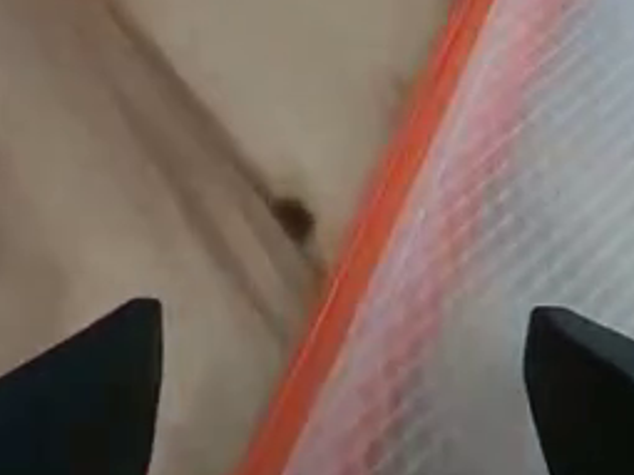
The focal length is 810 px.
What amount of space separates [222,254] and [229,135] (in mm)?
28

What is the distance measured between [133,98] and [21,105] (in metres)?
0.026

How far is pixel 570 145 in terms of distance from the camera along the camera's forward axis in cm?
15.5

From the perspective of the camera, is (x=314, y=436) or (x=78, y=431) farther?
(x=314, y=436)

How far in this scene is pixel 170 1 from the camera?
188 mm

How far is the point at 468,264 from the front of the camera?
0.148 metres

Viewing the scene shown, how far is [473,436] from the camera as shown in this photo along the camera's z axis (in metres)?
0.135

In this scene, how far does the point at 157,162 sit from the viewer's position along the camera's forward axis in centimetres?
16.8

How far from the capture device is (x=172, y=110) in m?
0.173

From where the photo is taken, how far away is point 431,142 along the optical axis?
15.9 centimetres

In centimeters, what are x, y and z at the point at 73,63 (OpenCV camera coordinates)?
(-5.6, -4.0, 18.2)

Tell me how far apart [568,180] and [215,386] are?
2.97 inches

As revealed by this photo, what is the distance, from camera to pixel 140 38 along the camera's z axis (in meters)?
0.183

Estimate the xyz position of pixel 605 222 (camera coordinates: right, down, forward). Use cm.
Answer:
(5.2, -0.3, 14.8)

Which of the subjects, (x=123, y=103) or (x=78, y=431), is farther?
(x=123, y=103)

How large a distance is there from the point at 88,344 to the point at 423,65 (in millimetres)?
108

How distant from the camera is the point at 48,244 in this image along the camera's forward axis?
0.161m

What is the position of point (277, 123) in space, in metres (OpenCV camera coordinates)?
(-0.009, -0.024, 0.170)

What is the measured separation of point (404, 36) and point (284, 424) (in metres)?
0.089
